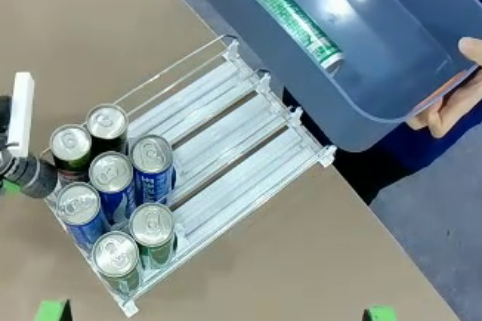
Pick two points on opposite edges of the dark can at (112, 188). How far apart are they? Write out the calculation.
Physical size ≈ 4.1 cm
Edge pixels: (98, 190), (133, 186)
Size in the image = sqrt((133 - 98)^2 + (190 - 186)^2) = 35 px
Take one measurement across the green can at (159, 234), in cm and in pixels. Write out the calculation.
Physical size ≈ 4.8 cm
Edge pixels: (133, 238), (175, 233)
Size in the image = sqrt((175 - 133)^2 + (238 - 233)^2) = 42 px
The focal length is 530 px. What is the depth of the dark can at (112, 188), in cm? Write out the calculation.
Distance from the camera = focal length * physical size / size in the image = 530 * 4.1 / 35 = 62.1 cm
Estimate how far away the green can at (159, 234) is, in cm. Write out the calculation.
Distance from the camera = focal length * physical size / size in the image = 530 * 4.8 / 42 = 60.6 cm
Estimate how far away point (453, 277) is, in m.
1.687
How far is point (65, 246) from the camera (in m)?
0.719
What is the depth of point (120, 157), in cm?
62.1
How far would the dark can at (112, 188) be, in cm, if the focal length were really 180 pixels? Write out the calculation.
Distance from the camera = focal length * physical size / size in the image = 180 * 4.1 / 35 = 21.1 cm
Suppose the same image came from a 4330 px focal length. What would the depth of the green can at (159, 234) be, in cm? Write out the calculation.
Distance from the camera = focal length * physical size / size in the image = 4330 * 4.8 / 42 = 494.9 cm
